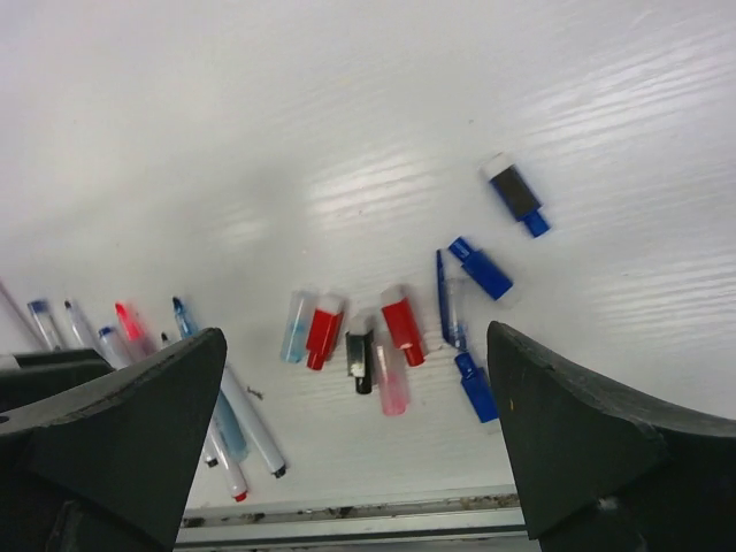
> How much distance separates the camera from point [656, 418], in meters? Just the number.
0.072
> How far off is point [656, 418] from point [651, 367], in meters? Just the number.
0.155
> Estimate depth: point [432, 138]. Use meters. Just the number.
0.215
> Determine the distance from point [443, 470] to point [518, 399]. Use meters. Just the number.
0.143
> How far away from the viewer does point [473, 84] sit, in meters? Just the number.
0.206
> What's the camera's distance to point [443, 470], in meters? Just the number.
0.242
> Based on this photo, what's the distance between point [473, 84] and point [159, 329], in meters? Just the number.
0.227
